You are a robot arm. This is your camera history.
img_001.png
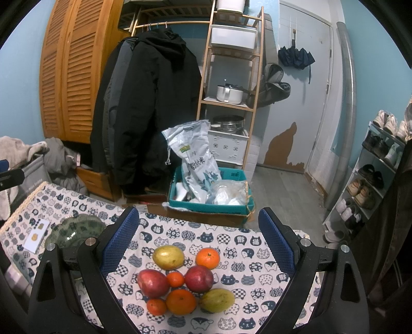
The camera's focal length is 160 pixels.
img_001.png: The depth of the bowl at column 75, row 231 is 377 mm.
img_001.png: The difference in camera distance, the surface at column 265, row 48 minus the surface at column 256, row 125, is -424 mm.
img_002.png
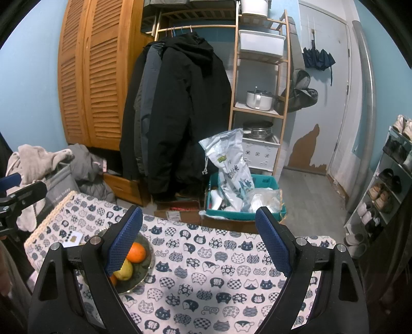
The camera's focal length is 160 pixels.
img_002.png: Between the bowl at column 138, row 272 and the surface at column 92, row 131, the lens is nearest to the bowl at column 138, row 272.
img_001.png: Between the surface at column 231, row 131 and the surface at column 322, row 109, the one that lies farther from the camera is the surface at column 322, row 109.
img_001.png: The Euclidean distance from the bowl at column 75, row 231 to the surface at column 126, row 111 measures 500 mm.
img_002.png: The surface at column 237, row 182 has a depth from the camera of 667 mm.
